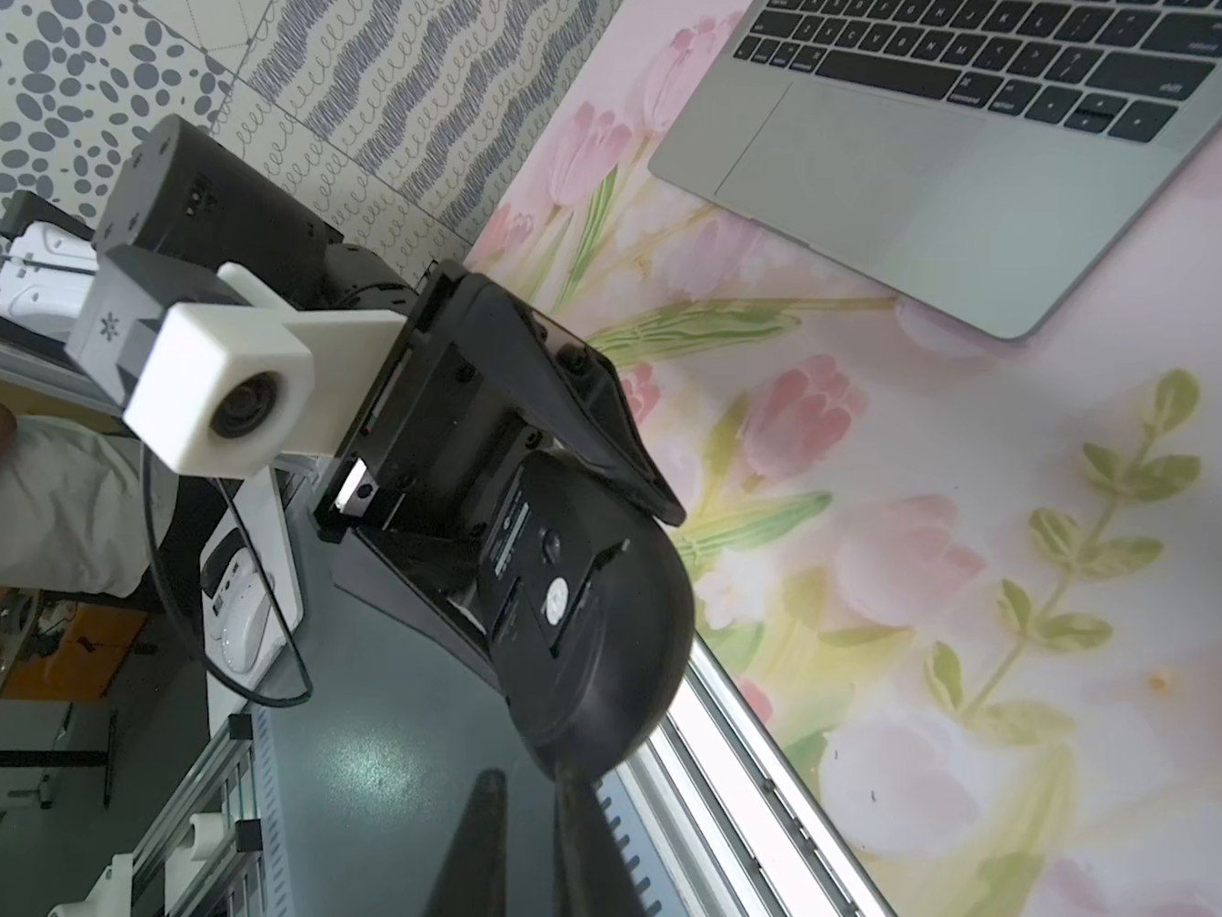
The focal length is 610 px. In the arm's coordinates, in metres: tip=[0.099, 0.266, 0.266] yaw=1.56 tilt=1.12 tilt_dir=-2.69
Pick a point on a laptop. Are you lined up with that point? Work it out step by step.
Laptop: at (960, 93)
Going straight down, the gripper lands at: (941, 799)
Offset right in the picture: about 0.100 m
Offset up in the picture: about 0.318 m
Picture right, in the arm's axes = (cos(yaw), sin(yaw)) = (cos(1.56), sin(1.56)) = (0.011, 1.000)
Picture up, in the arm's axes = (-sin(yaw), cos(yaw)) = (-1.000, 0.011)
Move = offset right * picture right + offset up * picture up = 0.100 * (0.011, 1.000) + 0.318 * (-1.000, 0.011) = (-0.317, 0.103) m
Goal = tip + move = (0.099, 0.266) + (-0.317, 0.103) = (-0.218, 0.369) m
Distance to move = sqrt((-0.317)^2 + 0.103^2) = 0.333 m
Lined up (within 0.02 m)? 0.333 >= 0.02, so no
